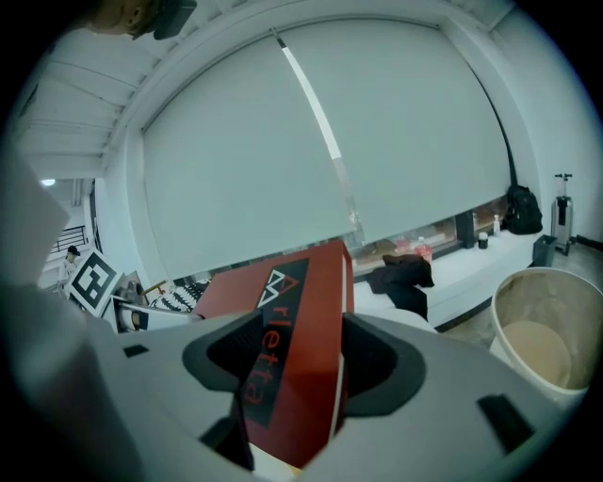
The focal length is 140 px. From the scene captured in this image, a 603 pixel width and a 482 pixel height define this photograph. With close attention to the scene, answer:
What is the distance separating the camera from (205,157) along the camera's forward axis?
0.752 meters

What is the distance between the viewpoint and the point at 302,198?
2.378 ft

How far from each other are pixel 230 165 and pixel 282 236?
0.550 metres

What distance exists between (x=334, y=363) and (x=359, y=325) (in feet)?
0.089

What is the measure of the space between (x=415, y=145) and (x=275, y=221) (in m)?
0.901

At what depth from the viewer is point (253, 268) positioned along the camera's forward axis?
0.144 metres

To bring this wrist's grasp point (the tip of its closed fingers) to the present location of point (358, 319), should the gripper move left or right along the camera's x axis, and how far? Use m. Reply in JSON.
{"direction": "right", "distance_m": 0.040}

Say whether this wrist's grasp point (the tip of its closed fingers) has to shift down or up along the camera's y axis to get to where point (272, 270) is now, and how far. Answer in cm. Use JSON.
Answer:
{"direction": "up", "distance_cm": 2.6}

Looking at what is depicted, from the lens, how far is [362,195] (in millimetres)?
660

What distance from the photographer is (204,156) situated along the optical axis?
2.466 ft

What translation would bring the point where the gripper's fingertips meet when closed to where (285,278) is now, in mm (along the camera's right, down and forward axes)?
(-10, -22, 13)

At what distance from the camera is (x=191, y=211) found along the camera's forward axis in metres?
0.853

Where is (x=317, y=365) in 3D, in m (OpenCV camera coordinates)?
(0.008, 0.074, 0.069)

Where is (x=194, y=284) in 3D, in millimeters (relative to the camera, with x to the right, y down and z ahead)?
(-543, 208, 576)

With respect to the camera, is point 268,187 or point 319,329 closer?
point 319,329

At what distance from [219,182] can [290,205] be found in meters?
0.503

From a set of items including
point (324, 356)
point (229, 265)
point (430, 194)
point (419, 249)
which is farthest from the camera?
point (229, 265)

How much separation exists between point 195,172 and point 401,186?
4.250 ft

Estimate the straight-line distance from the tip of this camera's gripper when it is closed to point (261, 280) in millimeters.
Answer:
45

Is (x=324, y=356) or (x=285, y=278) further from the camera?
(x=285, y=278)

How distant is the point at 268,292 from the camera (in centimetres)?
11.8

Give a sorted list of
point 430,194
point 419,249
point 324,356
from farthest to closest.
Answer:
point 419,249 > point 430,194 > point 324,356

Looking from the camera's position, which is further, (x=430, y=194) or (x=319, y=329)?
(x=430, y=194)

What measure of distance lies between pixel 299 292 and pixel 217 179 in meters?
0.974

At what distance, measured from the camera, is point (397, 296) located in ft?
1.928

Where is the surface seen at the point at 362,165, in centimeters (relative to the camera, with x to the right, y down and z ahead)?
(28.7, -39.0, 63.2)

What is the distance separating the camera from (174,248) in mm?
960
